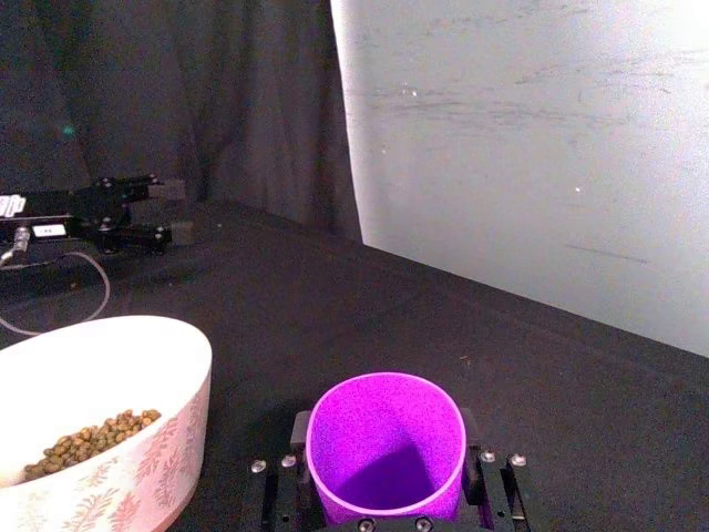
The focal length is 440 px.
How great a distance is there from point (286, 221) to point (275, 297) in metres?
0.271

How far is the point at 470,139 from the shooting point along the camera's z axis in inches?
29.10

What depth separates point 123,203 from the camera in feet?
1.253

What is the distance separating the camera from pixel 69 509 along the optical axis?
0.161 metres

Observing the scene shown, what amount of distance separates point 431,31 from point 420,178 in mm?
256

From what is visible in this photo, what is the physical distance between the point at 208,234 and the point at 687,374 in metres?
0.600

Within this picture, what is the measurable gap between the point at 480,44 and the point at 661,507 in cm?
65.4

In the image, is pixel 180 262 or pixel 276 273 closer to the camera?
pixel 276 273

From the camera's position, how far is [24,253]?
33.6cm

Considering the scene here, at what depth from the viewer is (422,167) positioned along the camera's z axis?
83.7 centimetres

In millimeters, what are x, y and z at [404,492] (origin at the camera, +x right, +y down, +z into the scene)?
(20, 87, 168)

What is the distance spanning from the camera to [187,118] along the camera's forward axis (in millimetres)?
809

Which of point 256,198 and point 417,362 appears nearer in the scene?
point 417,362

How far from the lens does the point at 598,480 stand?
0.240 meters

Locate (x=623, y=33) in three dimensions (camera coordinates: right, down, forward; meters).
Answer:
(0.334, -0.289, 0.535)

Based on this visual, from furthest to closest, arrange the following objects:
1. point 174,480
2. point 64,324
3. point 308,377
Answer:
point 64,324
point 308,377
point 174,480

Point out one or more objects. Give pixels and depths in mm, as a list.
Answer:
- cup (384, 438): 164 mm
- whitish bowl (167, 366): 267 mm

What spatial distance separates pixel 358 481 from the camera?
6.53 inches
